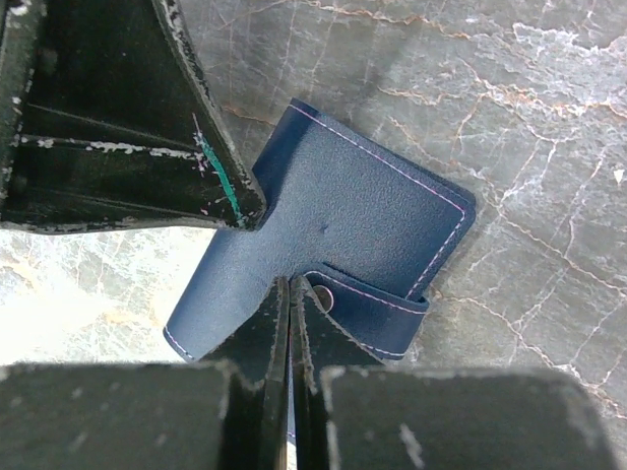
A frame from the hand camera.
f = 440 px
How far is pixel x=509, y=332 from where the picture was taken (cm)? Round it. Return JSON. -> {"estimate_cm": 16}
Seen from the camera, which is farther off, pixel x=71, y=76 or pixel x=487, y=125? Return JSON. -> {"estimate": "pixel x=487, y=125"}
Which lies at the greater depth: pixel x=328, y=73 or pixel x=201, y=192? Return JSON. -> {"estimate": "pixel x=328, y=73"}
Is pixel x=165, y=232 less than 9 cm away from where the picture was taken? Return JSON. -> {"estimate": false}
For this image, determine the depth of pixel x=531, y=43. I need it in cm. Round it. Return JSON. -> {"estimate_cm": 15}
